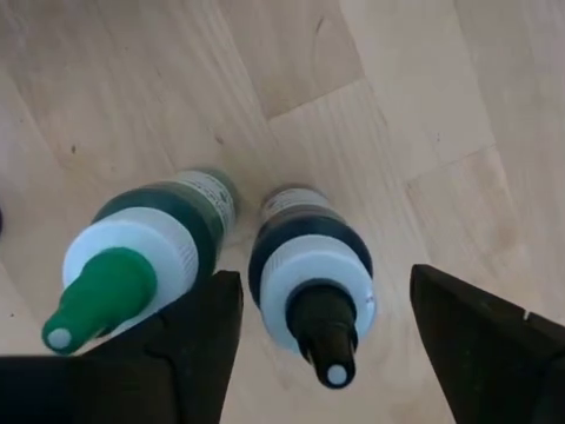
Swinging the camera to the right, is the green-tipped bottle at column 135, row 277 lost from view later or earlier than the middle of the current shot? earlier
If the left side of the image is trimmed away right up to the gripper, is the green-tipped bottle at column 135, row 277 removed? yes
